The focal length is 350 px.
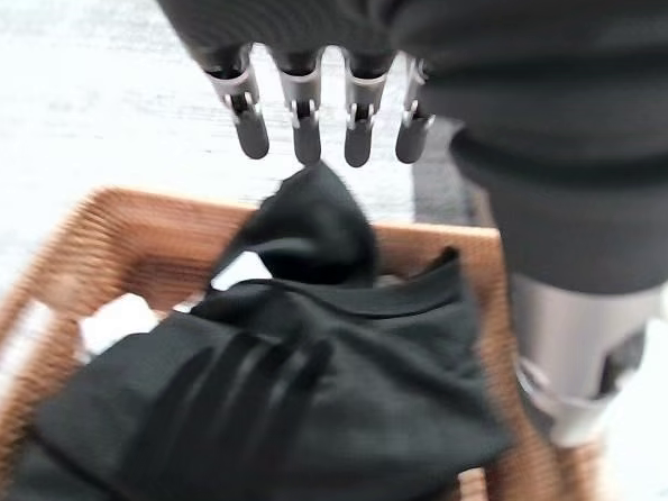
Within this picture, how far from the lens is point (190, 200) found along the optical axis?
0.30 metres

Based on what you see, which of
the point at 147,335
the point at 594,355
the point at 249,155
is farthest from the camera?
the point at 147,335

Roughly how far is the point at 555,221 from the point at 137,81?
0.72m

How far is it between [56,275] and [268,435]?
21.8 cm

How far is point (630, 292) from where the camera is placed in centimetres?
7.5

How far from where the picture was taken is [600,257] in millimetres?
67

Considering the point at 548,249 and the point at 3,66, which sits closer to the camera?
the point at 548,249

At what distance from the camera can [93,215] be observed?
30.6 centimetres

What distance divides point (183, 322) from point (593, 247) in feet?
0.73

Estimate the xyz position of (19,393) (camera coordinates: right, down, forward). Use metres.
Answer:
(-0.213, 0.097, 0.239)

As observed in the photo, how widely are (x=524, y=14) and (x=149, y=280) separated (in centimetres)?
36.4

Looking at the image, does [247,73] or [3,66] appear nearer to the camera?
[247,73]

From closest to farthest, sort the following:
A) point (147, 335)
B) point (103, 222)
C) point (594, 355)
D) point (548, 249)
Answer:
point (548, 249)
point (594, 355)
point (147, 335)
point (103, 222)

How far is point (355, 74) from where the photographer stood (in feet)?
0.45

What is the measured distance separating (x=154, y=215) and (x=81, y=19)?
2.035 ft

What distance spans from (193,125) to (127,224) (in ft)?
1.00

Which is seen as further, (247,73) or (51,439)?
(51,439)

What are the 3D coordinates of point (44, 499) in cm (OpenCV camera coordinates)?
(-16.2, 13.9, 19.3)

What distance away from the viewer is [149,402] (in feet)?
0.66

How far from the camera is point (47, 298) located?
272 mm

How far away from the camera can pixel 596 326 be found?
8.5cm

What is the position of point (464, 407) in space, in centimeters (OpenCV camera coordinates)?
(7.4, 8.9, 19.3)

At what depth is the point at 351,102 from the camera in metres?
0.15
